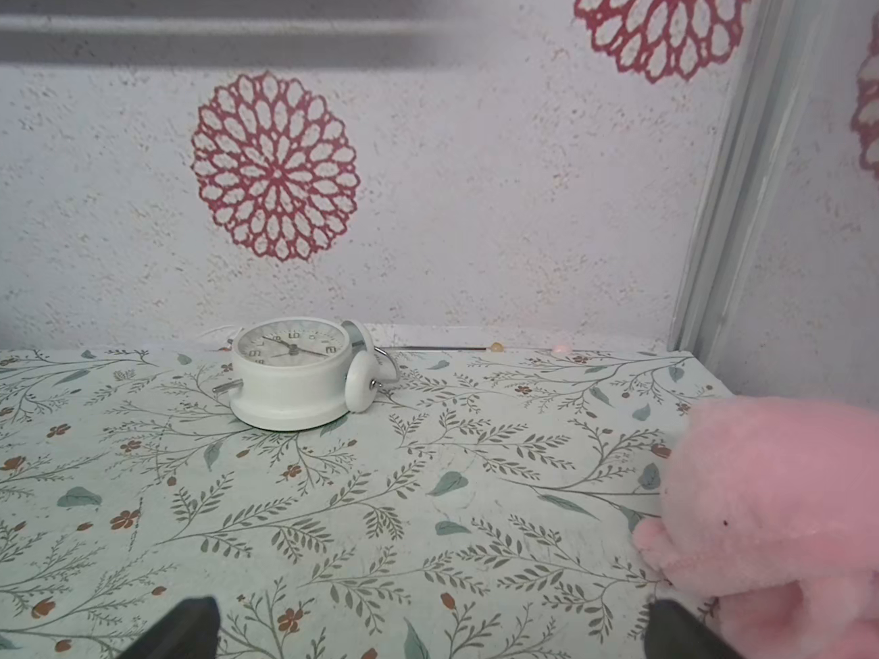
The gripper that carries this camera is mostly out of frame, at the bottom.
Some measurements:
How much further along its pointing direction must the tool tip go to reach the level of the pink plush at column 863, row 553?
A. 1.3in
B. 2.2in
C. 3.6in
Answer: B
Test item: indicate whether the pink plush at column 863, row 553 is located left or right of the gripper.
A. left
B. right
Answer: B
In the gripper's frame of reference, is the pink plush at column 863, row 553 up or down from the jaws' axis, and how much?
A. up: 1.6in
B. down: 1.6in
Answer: B
